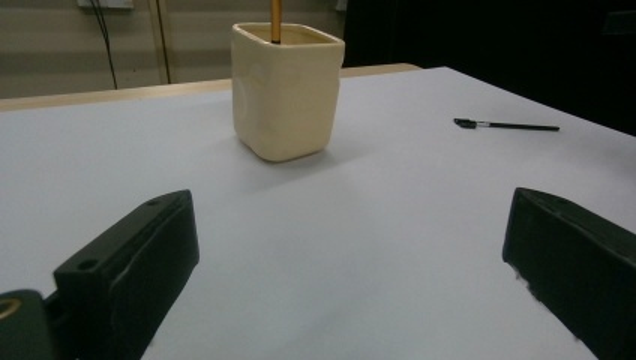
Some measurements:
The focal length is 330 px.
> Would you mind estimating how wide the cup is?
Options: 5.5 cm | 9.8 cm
9.8 cm
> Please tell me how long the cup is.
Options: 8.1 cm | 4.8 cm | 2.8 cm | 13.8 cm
13.8 cm
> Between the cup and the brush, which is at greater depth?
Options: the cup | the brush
the brush
